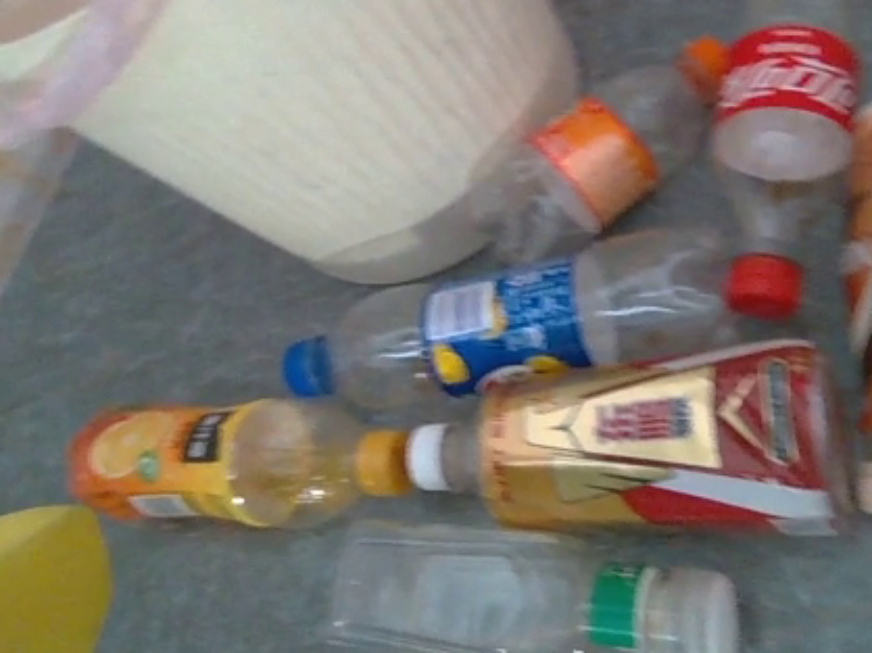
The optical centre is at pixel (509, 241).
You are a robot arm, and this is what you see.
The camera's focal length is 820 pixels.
(1) Quick one: the blue-labelled bottle relative to the gripper fingertips, in cm, axes x right, y up, z forward?
Solution: (5.5, 1.0, 25.9)
